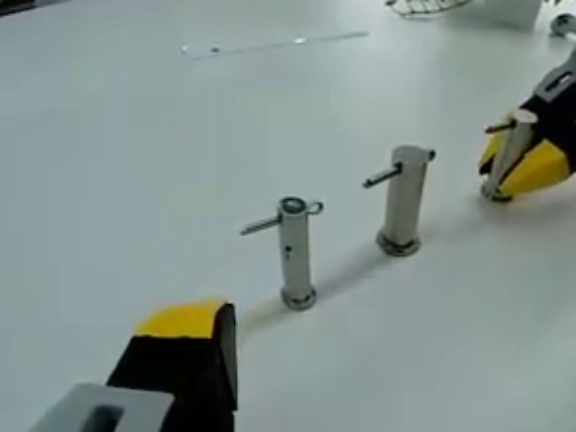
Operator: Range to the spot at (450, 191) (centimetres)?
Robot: About 28.9 cm.
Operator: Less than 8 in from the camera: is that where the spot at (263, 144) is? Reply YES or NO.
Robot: NO.
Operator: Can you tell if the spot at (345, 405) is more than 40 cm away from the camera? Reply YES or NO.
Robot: NO.
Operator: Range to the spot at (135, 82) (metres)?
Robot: About 0.444 m.
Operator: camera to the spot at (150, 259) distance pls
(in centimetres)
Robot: About 24.4 cm.
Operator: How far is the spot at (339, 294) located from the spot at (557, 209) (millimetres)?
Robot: About 184 mm.
